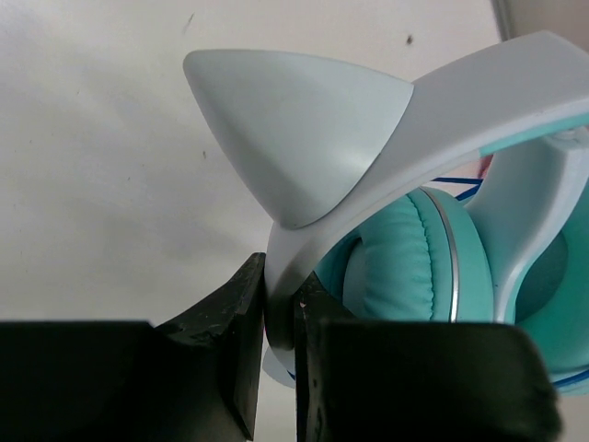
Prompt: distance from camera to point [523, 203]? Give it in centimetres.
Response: 9.1 cm

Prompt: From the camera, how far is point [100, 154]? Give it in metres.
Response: 0.265 m

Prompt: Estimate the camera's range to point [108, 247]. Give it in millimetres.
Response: 293 mm

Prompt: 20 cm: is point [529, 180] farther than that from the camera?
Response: Nope

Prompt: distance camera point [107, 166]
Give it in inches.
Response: 10.6 in

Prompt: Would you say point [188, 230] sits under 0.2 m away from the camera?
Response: Nope

